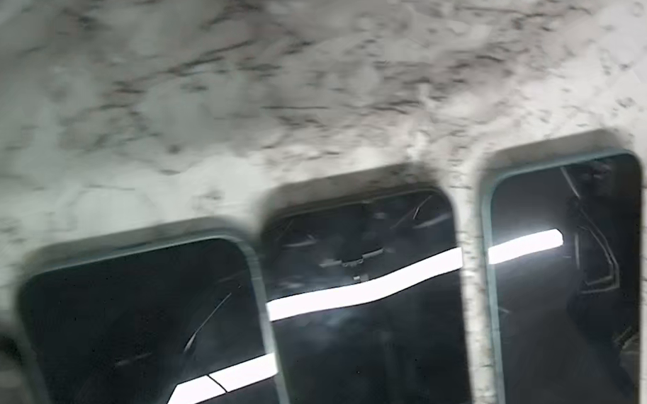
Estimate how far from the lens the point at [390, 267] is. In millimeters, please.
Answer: 179 mm.
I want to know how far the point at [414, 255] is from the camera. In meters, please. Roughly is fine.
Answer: 0.18 m.
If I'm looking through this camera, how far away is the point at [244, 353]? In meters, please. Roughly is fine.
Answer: 0.18 m.
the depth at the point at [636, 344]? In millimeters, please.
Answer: 195 mm.
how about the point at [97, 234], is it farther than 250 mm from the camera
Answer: No.
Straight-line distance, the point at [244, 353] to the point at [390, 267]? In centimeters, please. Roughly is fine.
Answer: 6 cm.
